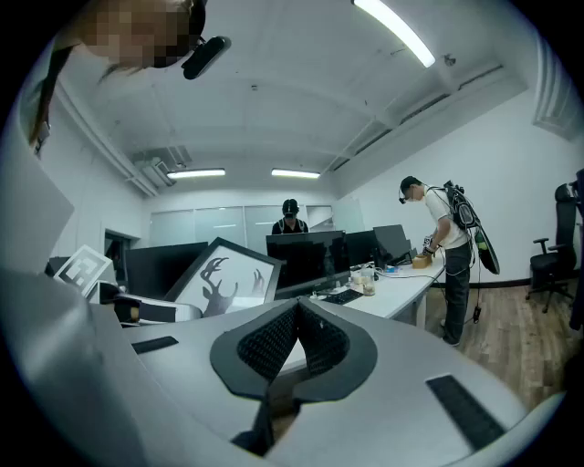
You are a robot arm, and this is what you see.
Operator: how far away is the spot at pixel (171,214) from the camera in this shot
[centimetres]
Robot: 246.4 centimetres
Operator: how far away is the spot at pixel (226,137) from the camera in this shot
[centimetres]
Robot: 225.9 centimetres
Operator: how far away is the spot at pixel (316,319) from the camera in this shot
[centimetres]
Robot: 8.2 centimetres
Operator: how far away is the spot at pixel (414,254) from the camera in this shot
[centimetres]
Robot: 132.2 centimetres
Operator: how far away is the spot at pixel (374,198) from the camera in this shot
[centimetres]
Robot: 293.4 centimetres
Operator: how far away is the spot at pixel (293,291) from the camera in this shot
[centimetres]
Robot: 78.4 centimetres
